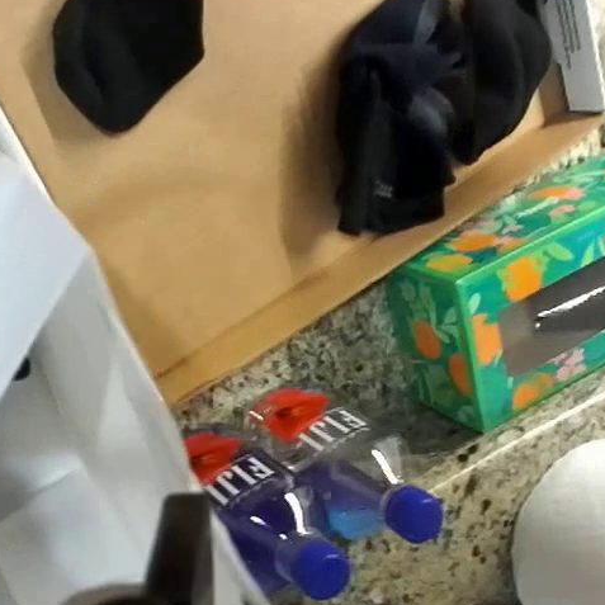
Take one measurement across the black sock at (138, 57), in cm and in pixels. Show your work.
Physical span ≈ 8.4 cm
Endpoints: (55, 57), (201, 57)
Span in the image = 201 − 55 = 146 px
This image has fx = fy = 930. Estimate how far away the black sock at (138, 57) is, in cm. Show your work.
Depth = focal length × physical span / span in the image = 930 × 8.4 / 146 = 53.5 cm
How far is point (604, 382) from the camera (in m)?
0.681
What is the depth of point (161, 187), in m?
0.573
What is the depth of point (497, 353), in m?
0.636
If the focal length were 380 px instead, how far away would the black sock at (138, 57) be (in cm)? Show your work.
Depth = focal length × physical span / span in the image = 380 × 8.4 / 146 = 21.9 cm
